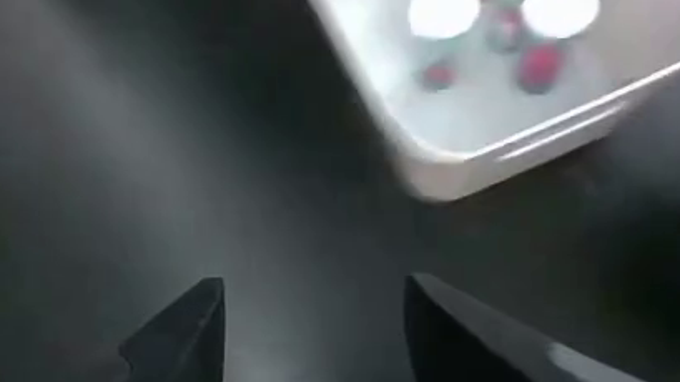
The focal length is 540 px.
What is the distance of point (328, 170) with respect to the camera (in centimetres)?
31.9

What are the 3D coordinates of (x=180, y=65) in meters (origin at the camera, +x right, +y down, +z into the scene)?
(-0.108, -0.085, 0.357)

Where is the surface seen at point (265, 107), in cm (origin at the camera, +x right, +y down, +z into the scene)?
(-4.8, -5.2, 33.8)

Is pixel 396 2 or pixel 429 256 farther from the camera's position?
pixel 396 2

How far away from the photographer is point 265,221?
312mm

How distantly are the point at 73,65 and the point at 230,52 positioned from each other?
117 millimetres

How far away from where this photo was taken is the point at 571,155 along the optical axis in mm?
304

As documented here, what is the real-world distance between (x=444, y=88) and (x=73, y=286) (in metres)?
0.25

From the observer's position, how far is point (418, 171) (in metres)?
0.26

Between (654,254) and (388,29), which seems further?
(388,29)

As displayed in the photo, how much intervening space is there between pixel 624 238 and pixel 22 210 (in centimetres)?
35.2

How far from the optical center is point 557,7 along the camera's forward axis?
0.876 feet

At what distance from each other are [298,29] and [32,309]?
0.801 ft

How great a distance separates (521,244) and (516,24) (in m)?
0.12

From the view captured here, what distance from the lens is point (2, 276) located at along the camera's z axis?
31.8cm

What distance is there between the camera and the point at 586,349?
0.27 metres

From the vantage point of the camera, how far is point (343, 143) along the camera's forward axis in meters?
0.32

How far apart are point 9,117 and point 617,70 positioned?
1.257ft

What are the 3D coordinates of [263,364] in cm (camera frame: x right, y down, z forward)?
(-4.1, 9.3, 28.3)

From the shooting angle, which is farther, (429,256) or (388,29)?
(388,29)

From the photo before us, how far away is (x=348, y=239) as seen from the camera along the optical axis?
0.994 ft
